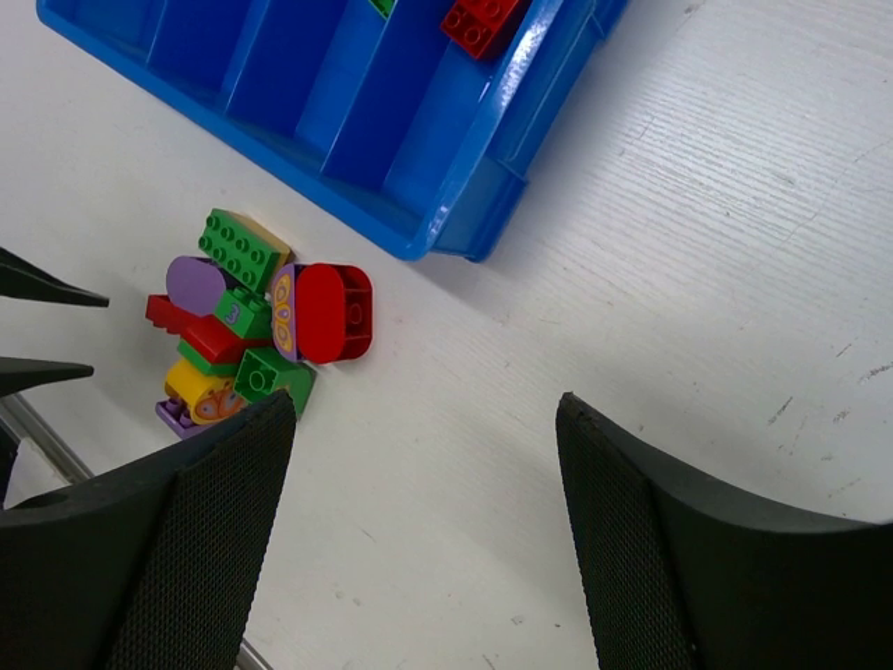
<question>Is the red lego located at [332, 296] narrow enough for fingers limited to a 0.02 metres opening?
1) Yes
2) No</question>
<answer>2</answer>
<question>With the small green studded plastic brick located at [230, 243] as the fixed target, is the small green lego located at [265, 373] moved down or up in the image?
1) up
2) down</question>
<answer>1</answer>
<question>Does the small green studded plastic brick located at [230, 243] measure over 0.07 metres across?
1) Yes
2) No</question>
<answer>2</answer>
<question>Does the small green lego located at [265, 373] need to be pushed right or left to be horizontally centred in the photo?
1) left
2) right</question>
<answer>2</answer>
